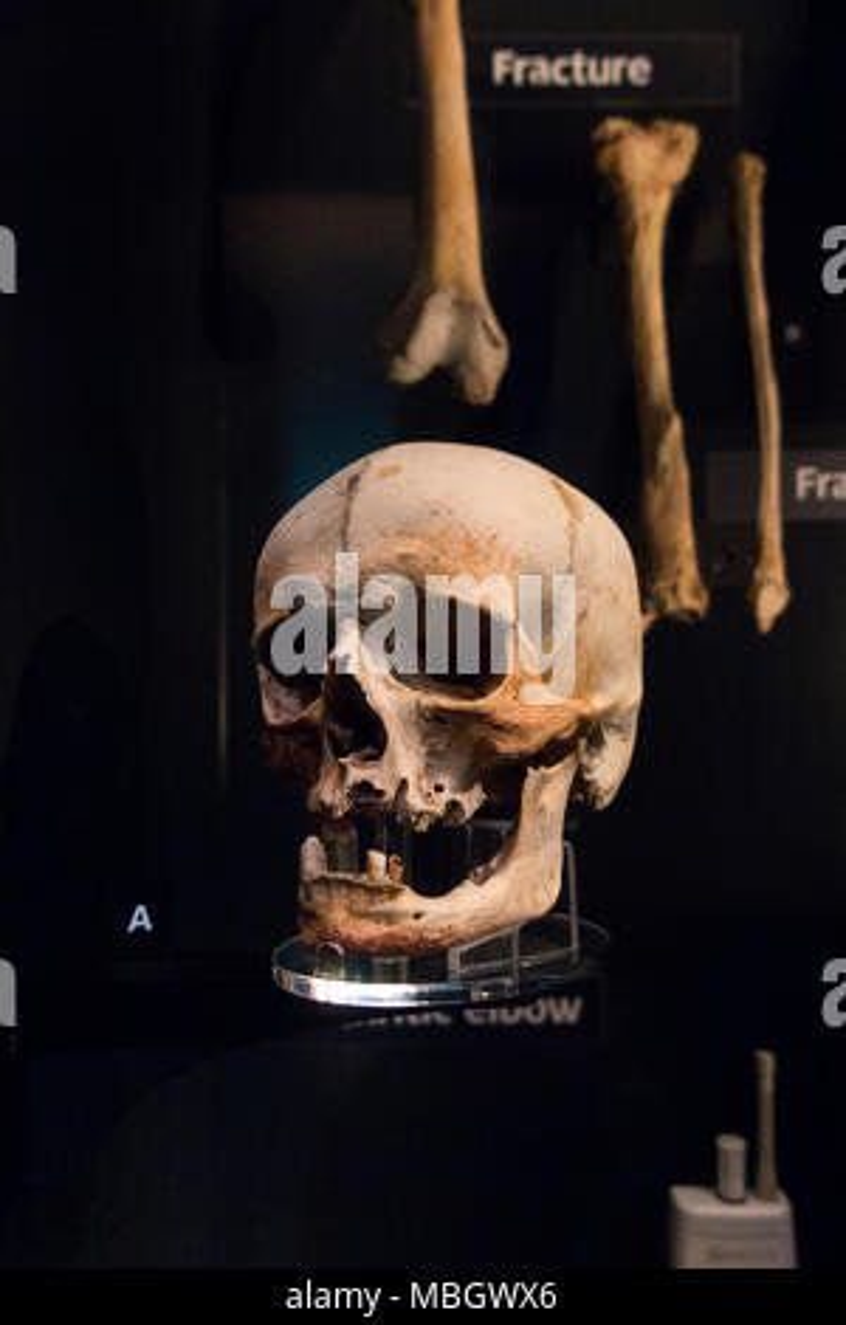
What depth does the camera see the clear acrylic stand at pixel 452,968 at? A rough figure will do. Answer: Approximately 30 inches.
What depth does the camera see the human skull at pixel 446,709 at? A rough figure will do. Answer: Approximately 29 inches.
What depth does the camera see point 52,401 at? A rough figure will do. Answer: Approximately 35 inches.
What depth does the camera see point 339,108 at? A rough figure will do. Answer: Approximately 35 inches.
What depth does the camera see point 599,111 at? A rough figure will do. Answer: Approximately 35 inches.
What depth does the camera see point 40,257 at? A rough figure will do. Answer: Approximately 35 inches.
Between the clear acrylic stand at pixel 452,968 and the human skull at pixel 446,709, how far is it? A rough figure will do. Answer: Estimated: 4 inches.
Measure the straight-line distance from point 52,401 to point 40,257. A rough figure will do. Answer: Estimated: 3 inches.
